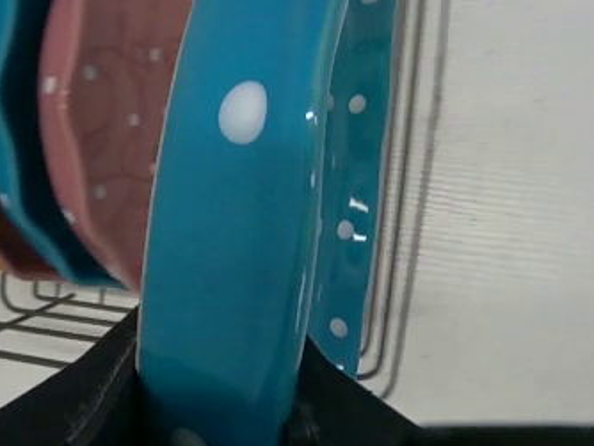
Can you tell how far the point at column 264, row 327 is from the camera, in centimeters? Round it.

Estimated at 9 centimeters.

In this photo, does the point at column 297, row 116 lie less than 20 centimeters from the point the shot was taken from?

yes

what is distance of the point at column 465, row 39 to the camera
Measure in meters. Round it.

The camera is 0.43 meters from the point at column 465, row 39.

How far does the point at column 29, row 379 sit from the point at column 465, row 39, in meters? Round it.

Best guess: 0.36 meters.

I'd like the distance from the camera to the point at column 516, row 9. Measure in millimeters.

About 427 millimeters from the camera.

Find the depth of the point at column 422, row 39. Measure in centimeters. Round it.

Roughly 43 centimeters.

